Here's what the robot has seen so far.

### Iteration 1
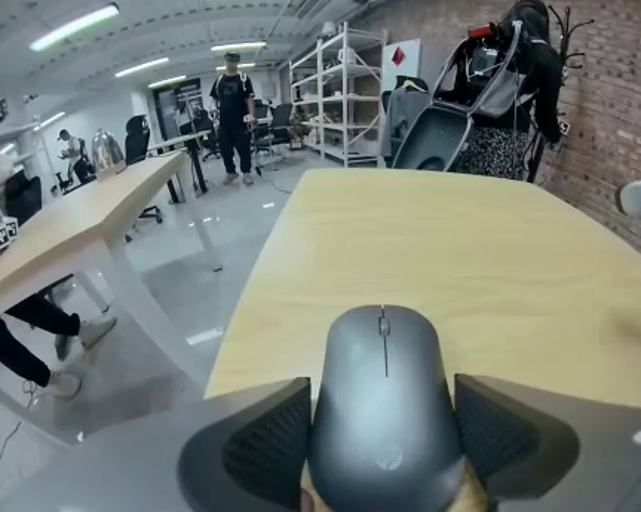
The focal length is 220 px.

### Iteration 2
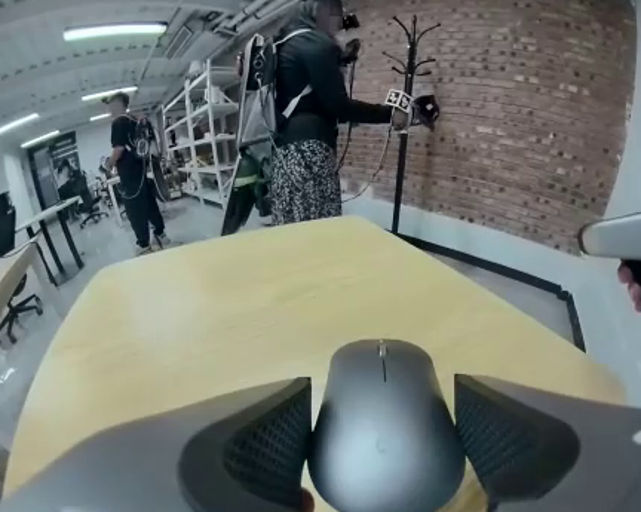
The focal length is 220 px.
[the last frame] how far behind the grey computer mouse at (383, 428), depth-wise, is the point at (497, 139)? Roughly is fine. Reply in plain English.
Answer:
The gap is 109 cm.
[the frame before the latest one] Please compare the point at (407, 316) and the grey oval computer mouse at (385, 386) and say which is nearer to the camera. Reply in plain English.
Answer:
That's the grey oval computer mouse at (385, 386).
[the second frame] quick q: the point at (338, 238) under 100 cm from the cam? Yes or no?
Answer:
Yes
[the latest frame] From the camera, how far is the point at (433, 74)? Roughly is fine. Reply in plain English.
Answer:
Its depth is about 130 cm.
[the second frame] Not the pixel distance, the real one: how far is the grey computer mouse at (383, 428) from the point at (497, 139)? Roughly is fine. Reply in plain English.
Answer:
Best guess: 184 cm.
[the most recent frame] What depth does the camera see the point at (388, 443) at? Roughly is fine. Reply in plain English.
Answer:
Looks like 6 cm.
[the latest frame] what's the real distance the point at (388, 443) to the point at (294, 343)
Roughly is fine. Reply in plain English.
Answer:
~16 cm
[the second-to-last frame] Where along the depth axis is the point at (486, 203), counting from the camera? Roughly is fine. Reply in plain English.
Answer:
Its depth is about 30 cm.
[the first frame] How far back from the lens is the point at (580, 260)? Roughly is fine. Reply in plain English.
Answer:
It's about 16 cm away.
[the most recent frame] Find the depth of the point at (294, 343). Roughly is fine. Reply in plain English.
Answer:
21 cm, roughly.
